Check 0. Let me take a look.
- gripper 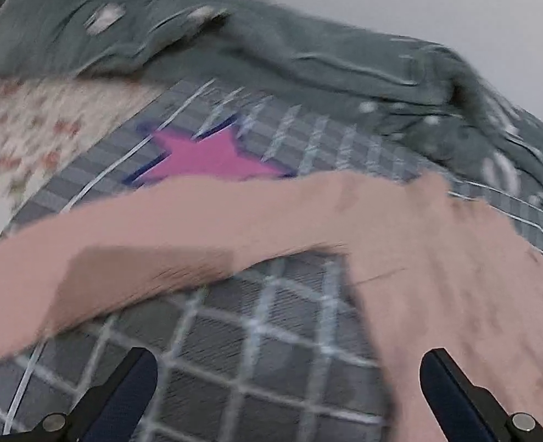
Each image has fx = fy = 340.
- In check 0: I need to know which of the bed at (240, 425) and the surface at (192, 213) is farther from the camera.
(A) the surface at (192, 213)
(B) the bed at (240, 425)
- A
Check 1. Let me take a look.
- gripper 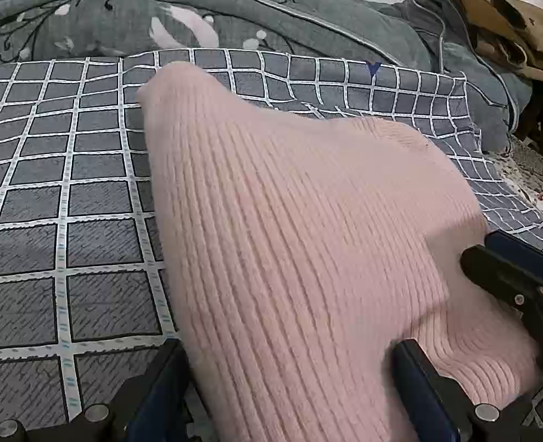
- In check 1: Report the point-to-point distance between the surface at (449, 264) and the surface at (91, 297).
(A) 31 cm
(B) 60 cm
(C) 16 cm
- C
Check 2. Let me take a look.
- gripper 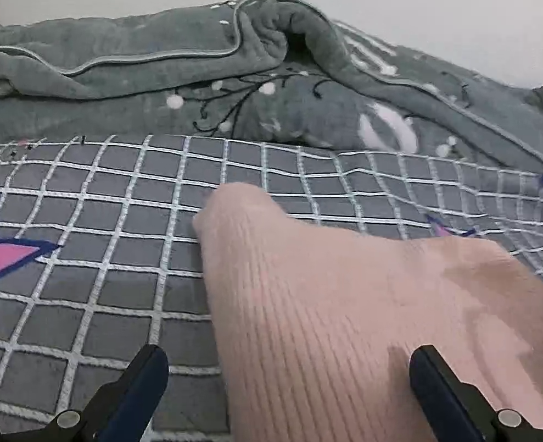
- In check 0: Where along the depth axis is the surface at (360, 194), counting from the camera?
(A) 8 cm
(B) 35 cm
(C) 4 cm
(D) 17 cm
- B
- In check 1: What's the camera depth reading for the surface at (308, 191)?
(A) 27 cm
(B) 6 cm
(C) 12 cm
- C
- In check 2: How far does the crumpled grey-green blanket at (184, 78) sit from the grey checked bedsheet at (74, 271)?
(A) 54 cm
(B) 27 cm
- B
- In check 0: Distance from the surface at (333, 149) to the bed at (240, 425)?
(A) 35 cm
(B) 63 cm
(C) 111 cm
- A
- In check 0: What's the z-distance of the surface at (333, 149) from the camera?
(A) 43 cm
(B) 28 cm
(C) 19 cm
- A
